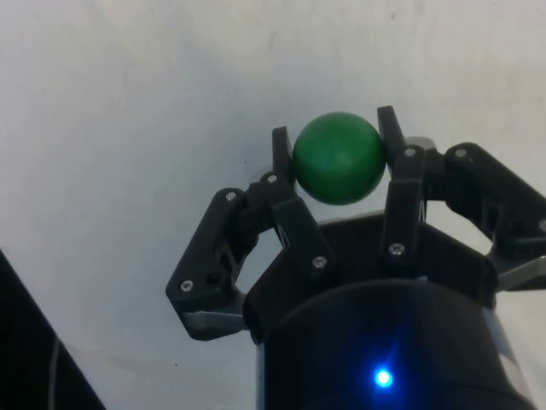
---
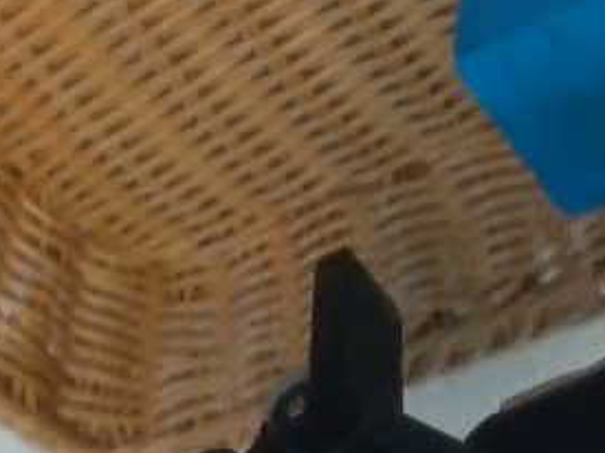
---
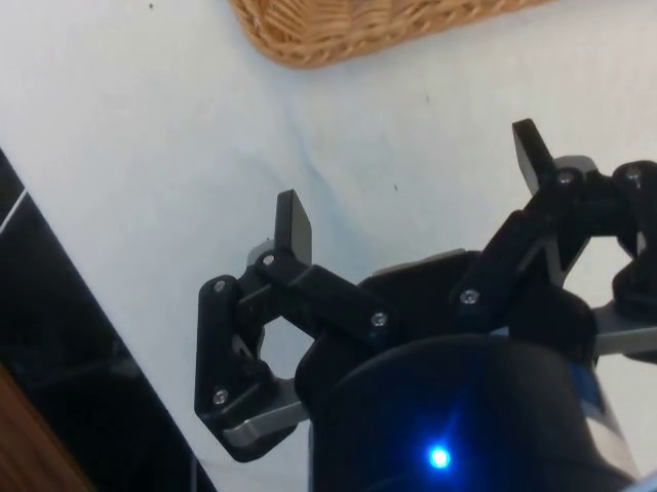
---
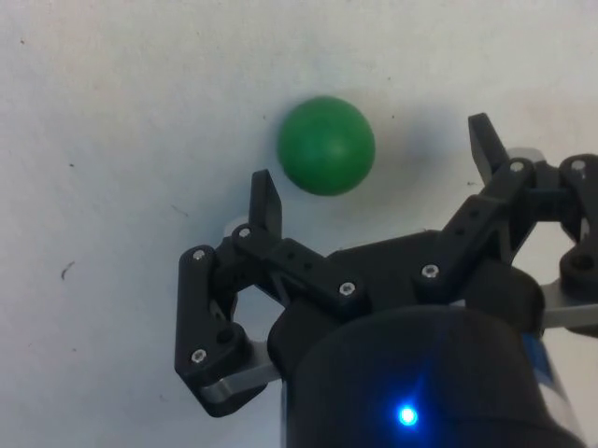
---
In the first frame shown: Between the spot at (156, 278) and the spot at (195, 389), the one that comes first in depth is the spot at (156, 278).
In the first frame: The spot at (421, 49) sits 352 mm from the camera.
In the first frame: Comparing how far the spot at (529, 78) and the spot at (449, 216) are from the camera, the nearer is the spot at (529, 78).
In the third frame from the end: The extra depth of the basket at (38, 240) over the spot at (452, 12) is 56 mm.
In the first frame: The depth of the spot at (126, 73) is 382 mm.
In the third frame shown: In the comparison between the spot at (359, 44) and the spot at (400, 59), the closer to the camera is the spot at (359, 44).
